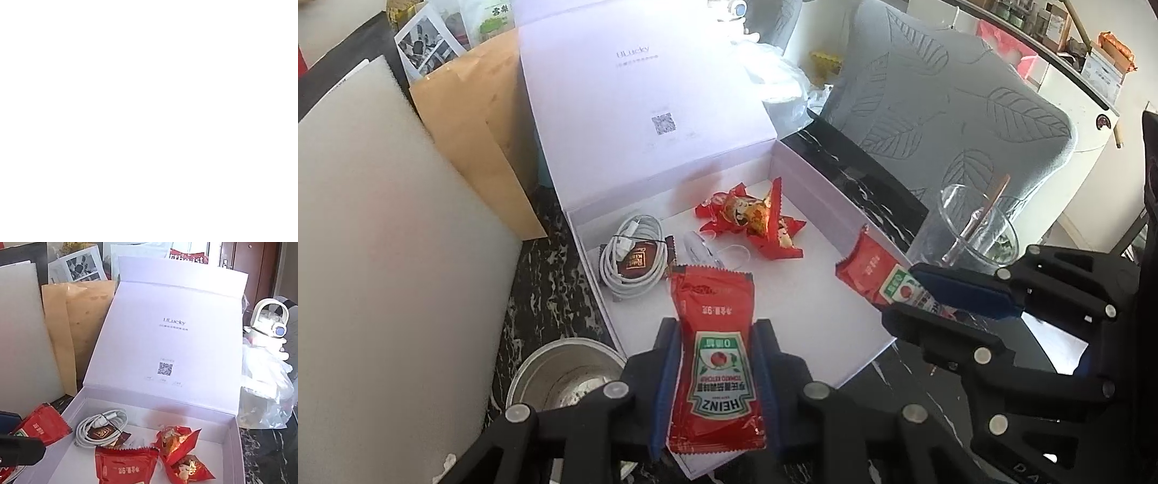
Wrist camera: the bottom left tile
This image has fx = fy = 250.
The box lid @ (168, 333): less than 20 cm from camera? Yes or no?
No.
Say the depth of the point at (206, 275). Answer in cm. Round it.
42 cm.
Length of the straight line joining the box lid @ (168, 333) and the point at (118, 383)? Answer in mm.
113 mm.
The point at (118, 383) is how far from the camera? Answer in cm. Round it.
35 cm.
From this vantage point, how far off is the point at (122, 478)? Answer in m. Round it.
0.12 m.
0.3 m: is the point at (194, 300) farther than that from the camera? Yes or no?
Yes.
